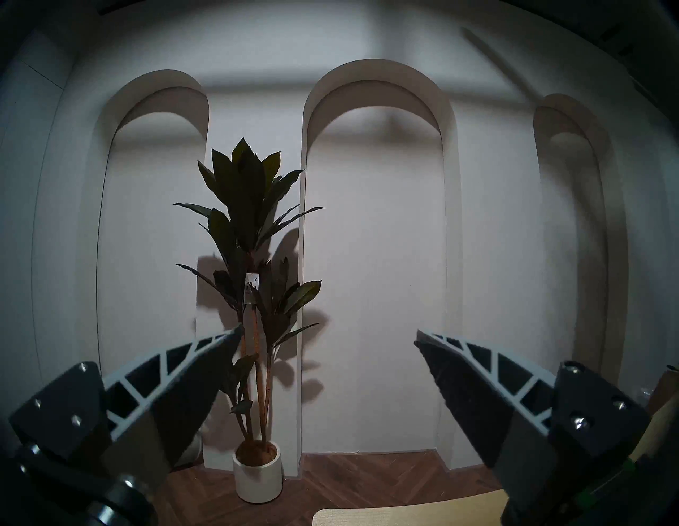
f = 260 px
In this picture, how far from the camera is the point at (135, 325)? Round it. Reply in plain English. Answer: 1.4 m, roughly.
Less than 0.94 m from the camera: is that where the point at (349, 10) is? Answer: No
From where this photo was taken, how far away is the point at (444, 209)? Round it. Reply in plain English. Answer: The depth is 1.4 m.
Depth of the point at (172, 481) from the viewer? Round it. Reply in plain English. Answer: I'd say 1.0 m.
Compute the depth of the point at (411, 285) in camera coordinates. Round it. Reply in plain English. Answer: About 1.4 m.
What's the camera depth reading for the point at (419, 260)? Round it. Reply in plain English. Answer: 1.4 m, roughly.
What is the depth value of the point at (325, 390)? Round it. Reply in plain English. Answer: Somewhere near 1.4 m.
